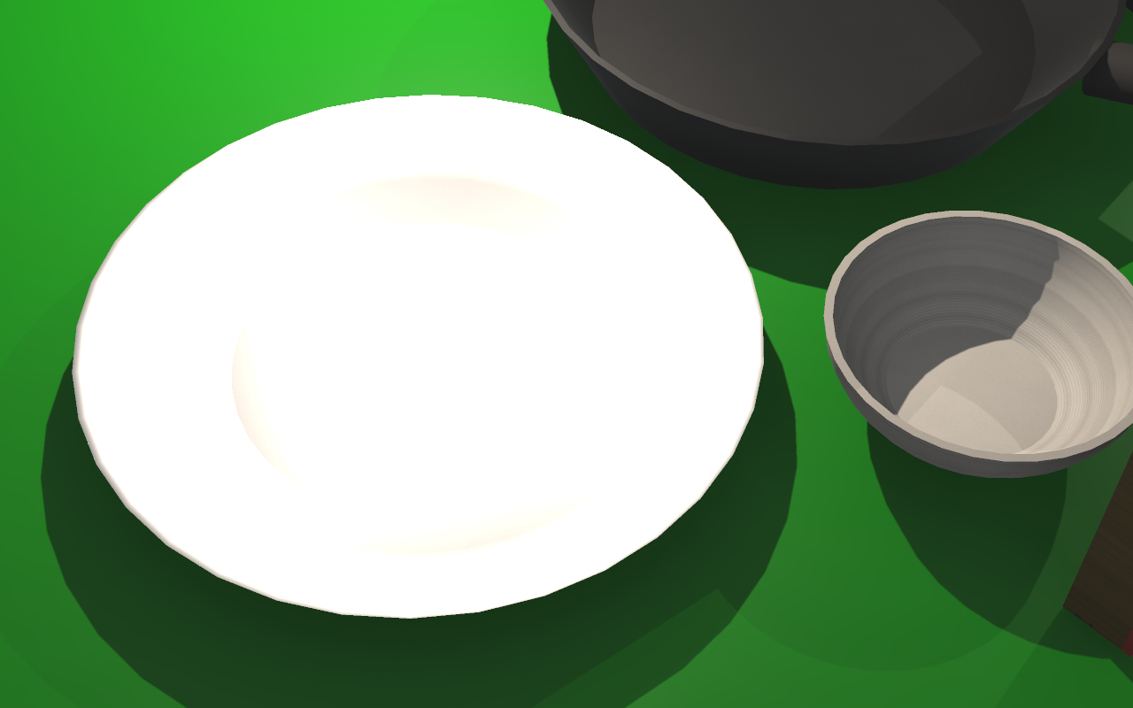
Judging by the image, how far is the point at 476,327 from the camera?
0.591 m

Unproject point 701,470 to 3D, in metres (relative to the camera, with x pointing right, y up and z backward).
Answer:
(0.043, -0.037, -0.529)

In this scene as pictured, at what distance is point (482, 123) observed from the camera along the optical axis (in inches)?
25.04

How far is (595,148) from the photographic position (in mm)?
626

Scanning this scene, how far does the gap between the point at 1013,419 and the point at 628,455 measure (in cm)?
13.3

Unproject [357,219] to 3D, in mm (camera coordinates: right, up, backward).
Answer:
(-78, 50, -622)

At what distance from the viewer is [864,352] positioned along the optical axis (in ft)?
1.891

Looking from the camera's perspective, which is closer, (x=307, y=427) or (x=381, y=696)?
(x=381, y=696)

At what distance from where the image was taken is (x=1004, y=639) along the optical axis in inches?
20.31

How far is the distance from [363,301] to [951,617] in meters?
0.232

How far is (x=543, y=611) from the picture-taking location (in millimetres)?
521

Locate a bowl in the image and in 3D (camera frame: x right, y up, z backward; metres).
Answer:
(983, 342), at (0.148, 0.004, -0.589)

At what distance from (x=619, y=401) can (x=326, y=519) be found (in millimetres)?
108

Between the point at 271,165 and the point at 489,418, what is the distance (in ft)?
0.452

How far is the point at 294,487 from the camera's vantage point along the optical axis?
54.4 centimetres

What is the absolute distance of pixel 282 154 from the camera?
0.625 meters

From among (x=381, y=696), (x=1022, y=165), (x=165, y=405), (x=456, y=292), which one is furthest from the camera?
(x=1022, y=165)

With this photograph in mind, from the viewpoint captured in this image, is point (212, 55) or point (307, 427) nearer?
point (307, 427)
